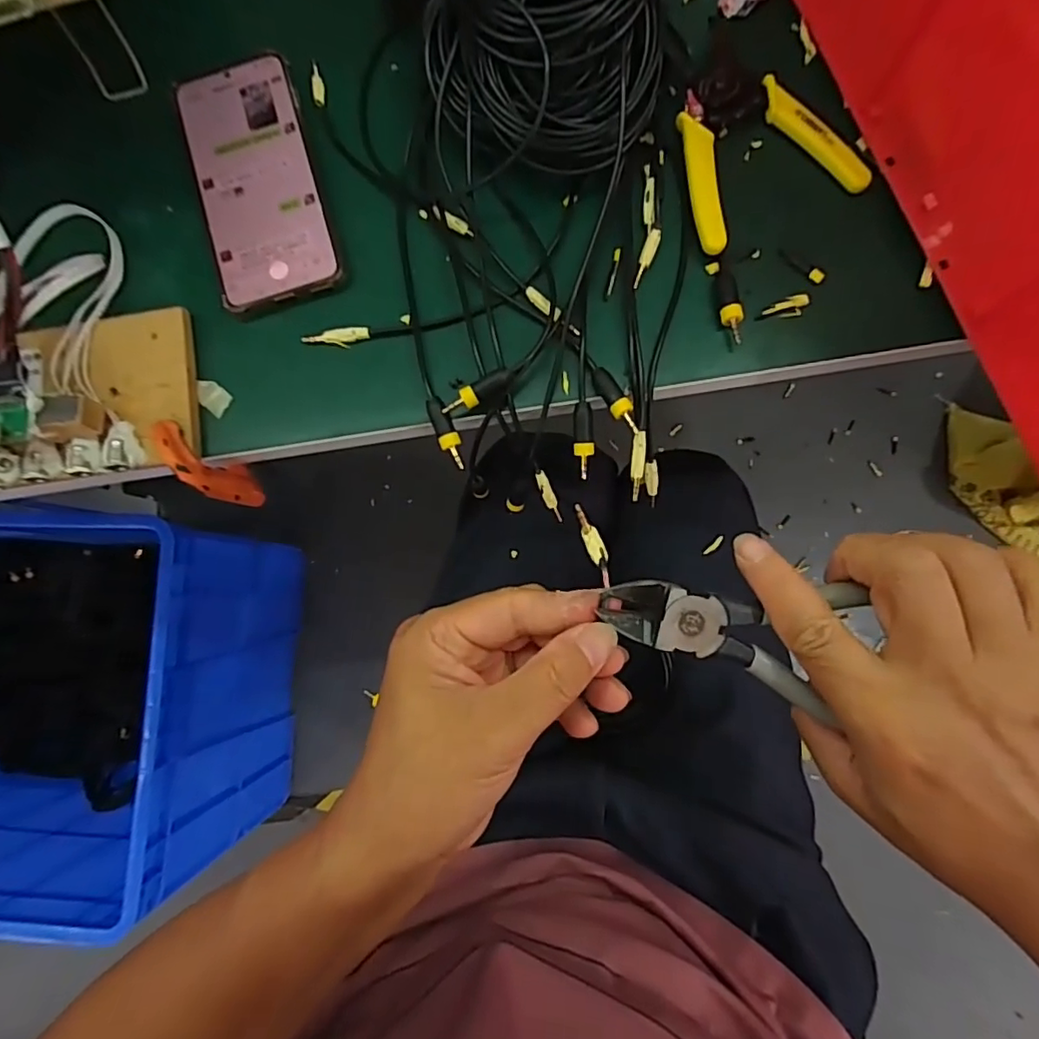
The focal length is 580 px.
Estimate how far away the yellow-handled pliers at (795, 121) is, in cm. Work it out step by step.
Edges: (699, 246), (869, 167)
Actual size across the view ≈ 11.0 cm
Size in the image = √((869 − 699)² + (246 − 167)²) = 187 px
Depth = focal length × actual size ÷ size in the image = 580 × 11.0 ÷ 187 = 34.1 cm
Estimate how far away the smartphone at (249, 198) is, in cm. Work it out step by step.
Edges: (222, 69), (286, 299)
Actual size across the view ≈ 14.8 cm
Size in the image = √((286 − 222)² + (299 − 69)²) = 239 px
Depth = focal length × actual size ÷ size in the image = 580 × 14.8 ÷ 239 = 35.9 cm
